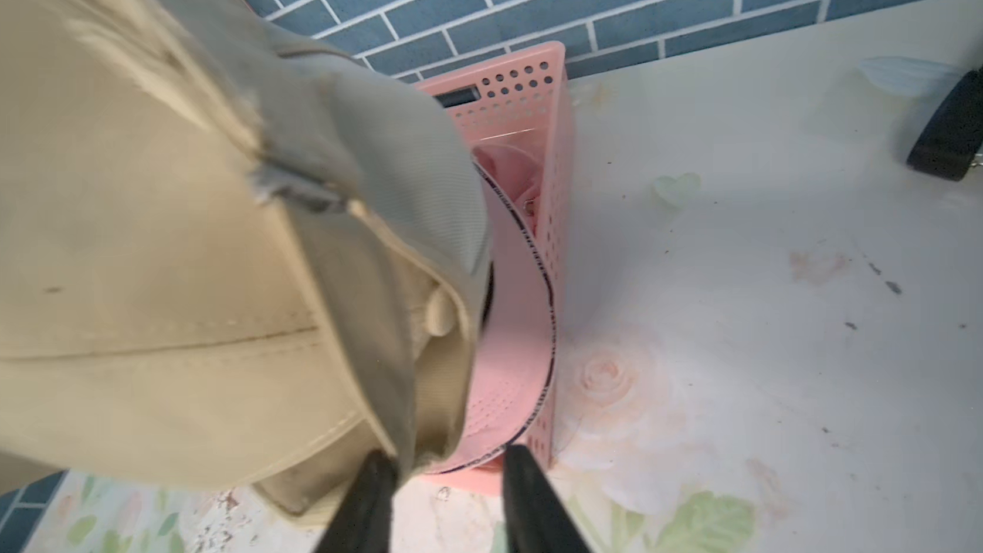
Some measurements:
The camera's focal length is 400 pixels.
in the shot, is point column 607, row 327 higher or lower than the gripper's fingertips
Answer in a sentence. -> Point column 607, row 327 is higher in the shot.
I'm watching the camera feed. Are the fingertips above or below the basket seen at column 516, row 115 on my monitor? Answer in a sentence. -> The fingertips appear below the basket seen at column 516, row 115 in the picture.
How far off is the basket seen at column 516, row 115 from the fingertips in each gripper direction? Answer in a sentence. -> Measured from the fingertips in the gripper frame, the basket seen at column 516, row 115 lies 3 in to the right, 0 in up and 15 in forward.
